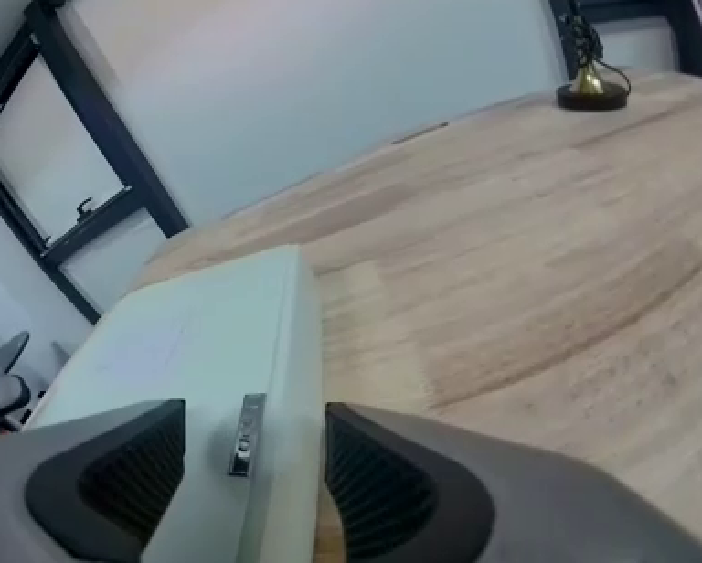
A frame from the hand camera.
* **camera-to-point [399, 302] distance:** 20.9 centimetres
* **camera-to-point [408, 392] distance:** 15.5 centimetres
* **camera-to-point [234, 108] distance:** 71.8 centimetres
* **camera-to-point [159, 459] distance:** 6.6 centimetres
